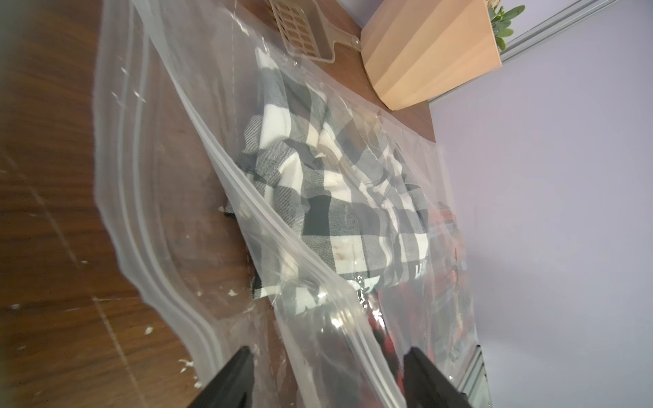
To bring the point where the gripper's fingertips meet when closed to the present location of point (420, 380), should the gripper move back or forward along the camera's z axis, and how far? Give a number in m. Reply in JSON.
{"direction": "back", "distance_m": 0.020}

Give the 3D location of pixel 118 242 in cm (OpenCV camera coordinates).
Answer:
(-12.7, 1.9, 13.9)

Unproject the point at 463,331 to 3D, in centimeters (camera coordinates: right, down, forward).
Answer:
(28.6, 23.6, 47.5)

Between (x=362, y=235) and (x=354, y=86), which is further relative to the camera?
(x=354, y=86)

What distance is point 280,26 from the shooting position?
0.257 metres

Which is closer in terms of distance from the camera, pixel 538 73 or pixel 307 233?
pixel 307 233

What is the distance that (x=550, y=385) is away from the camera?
521 mm

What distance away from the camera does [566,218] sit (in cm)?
50.1

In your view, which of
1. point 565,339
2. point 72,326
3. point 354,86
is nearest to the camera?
point 72,326

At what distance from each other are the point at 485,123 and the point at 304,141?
0.607 meters

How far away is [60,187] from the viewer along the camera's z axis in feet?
0.414

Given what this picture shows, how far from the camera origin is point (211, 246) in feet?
0.581

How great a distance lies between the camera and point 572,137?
0.496 meters

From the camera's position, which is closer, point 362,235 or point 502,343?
point 362,235

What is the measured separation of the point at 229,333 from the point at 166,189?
11.0 cm

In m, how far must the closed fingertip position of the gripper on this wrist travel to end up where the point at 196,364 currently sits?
0.119

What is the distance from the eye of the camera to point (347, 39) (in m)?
0.360

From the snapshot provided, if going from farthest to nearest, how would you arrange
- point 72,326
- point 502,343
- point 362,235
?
point 502,343 → point 362,235 → point 72,326

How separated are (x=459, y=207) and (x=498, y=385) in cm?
44.1

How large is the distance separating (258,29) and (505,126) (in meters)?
0.626

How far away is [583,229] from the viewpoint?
0.484 meters

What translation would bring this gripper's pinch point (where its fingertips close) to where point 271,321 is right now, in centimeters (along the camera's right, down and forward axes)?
(-4.8, 4.2, 10.7)

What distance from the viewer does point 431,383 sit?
0.229 ft

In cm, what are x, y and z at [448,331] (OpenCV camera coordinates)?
(22.5, 20.9, 41.8)

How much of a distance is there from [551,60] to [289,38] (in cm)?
61.5

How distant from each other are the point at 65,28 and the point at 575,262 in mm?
811

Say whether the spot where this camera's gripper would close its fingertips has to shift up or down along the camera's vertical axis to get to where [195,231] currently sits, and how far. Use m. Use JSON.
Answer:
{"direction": "up", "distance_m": 0.035}
